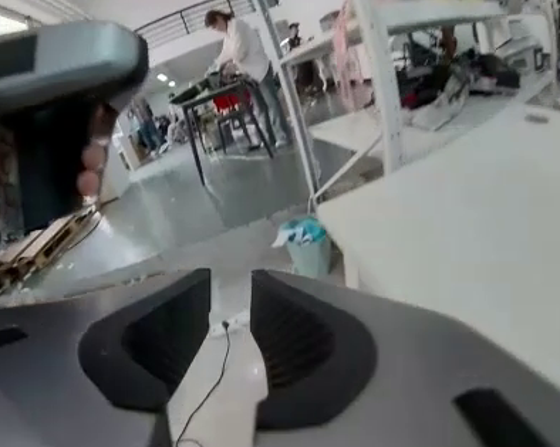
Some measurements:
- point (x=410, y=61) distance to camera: 256.1 cm
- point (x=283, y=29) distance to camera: 477.3 cm
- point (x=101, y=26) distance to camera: 4.3 cm
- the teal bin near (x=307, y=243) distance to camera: 97.2 cm
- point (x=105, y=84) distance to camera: 6.0 cm
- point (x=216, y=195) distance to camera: 157.1 cm
